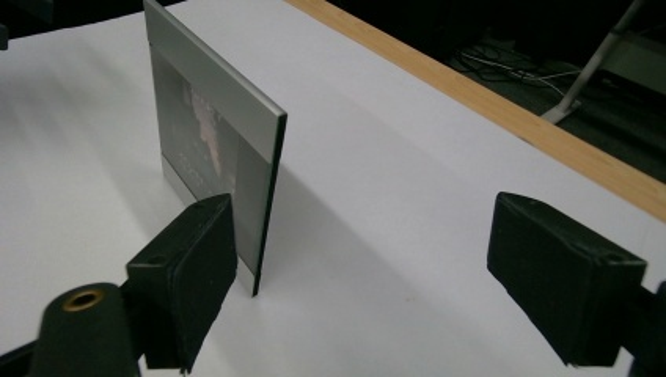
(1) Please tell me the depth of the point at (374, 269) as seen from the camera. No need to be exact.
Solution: I'd estimate 0.28 metres.
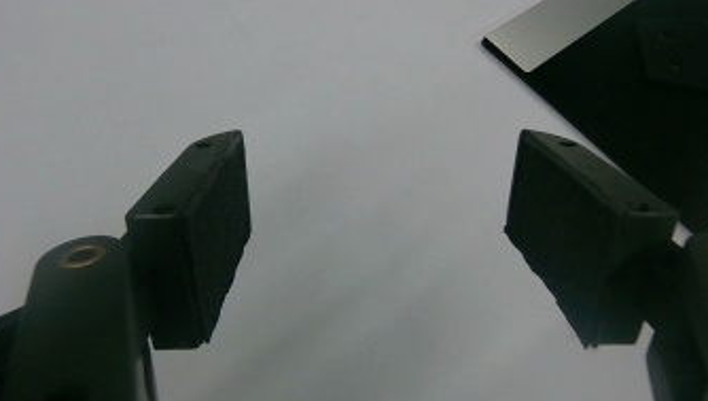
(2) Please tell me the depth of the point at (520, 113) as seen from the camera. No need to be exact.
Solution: I'd estimate 0.21 metres.
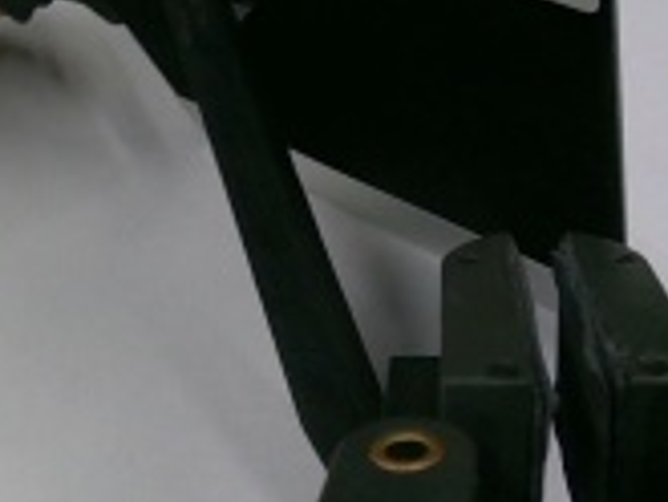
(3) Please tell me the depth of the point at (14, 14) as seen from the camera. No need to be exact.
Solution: I'd estimate 0.28 metres.
